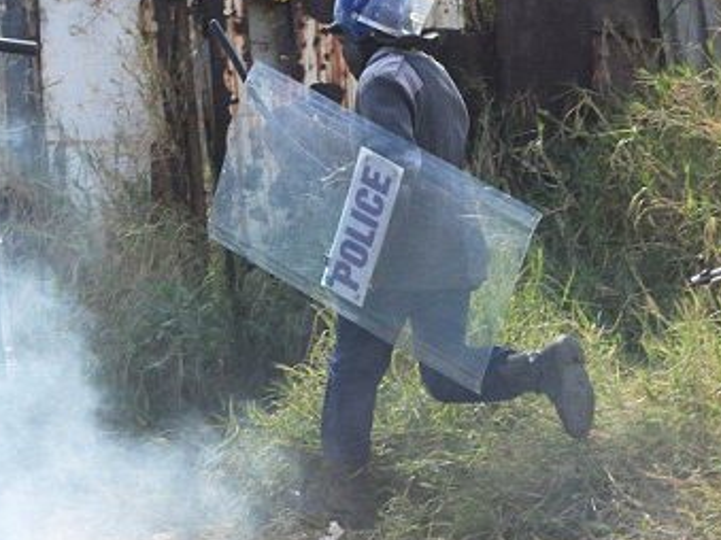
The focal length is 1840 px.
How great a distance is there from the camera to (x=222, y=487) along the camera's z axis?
6996 mm

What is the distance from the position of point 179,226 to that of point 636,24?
8.40 ft

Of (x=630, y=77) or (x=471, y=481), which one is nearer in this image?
(x=471, y=481)

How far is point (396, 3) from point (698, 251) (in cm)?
223

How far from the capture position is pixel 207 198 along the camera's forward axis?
830 cm

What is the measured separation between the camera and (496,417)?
22.3ft

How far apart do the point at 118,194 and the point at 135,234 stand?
37 centimetres

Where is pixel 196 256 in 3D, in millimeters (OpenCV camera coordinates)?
(-735, -62, 8234)

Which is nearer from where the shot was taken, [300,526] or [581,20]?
[300,526]

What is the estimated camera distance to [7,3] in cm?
872

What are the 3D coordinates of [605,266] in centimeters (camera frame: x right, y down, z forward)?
(106, -2, 814)

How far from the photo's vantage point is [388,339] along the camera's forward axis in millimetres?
6481

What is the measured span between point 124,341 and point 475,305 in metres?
1.87

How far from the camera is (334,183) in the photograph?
6548 mm

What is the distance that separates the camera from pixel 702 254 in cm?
800

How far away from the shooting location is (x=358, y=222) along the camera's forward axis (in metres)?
6.45

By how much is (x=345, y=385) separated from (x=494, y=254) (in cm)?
70

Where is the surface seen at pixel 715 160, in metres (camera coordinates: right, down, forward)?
(1.54, -0.48, 8.13)

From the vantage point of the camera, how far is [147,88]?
27.6 ft

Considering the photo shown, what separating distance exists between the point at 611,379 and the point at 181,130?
8.16ft

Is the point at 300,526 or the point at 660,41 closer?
the point at 300,526
